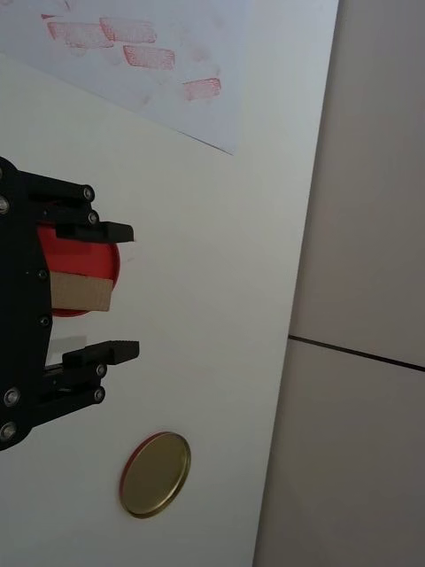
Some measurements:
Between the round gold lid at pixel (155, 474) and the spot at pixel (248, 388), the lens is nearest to the round gold lid at pixel (155, 474).
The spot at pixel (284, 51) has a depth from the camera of 36.5 cm.
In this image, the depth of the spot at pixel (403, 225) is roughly 35.5 cm.
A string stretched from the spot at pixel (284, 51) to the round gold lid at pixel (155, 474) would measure 43.7 cm.
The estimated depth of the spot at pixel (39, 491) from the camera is 24.2 cm.
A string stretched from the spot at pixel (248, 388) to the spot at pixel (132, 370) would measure 14.8 cm.
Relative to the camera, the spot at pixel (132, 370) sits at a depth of 28.7 cm.
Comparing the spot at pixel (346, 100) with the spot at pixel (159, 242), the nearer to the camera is the spot at pixel (159, 242).
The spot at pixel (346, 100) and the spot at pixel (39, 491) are 48.8 cm apart.
